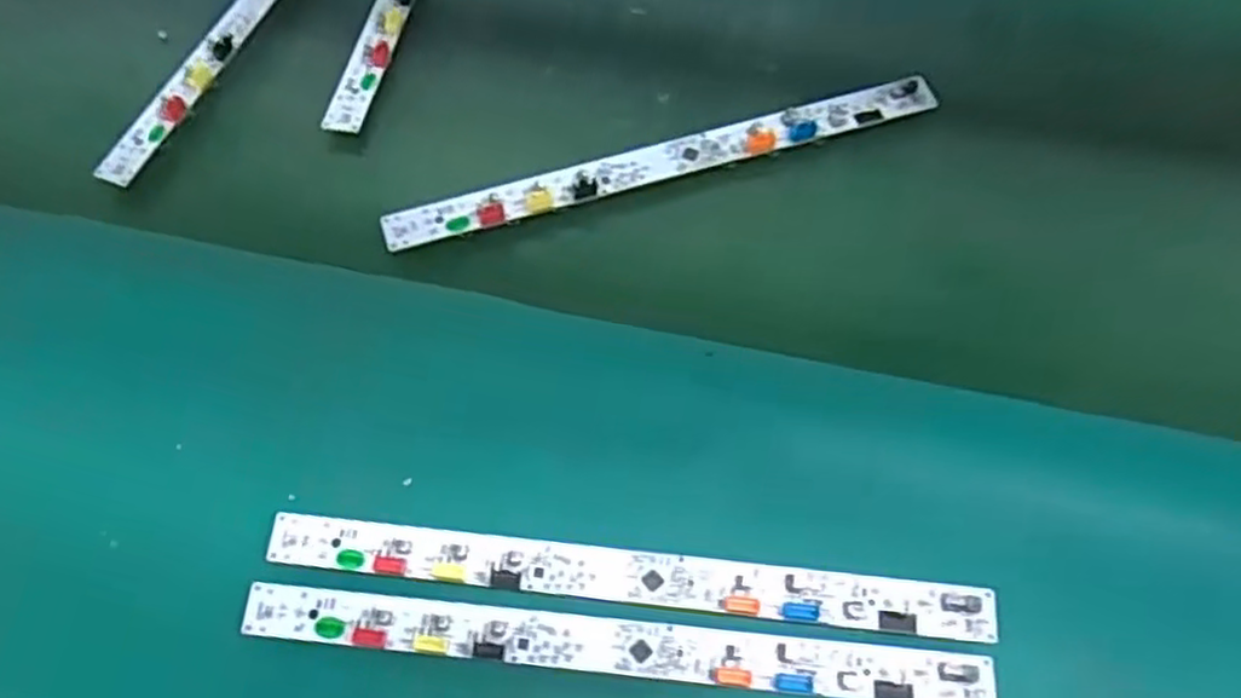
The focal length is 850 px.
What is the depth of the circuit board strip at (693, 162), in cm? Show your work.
Edge pixels: (382, 236), (933, 91)
True size: about 29.1 cm
Size in the image = sqrt((933 - 382)^2 + (236 - 91)^2) = 570 px
Distance from the camera = focal length * true size / size in the image = 850 * 29.1 / 570 = 43.4 cm
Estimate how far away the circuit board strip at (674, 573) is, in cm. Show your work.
Edge pixels: (269, 534), (998, 616)
True size: about 29.7 cm
Size in the image = sqrt((998 - 269)^2 + (616 - 534)^2) = 734 px
Distance from the camera = focal length * true size / size in the image = 850 * 29.7 / 734 = 34.4 cm
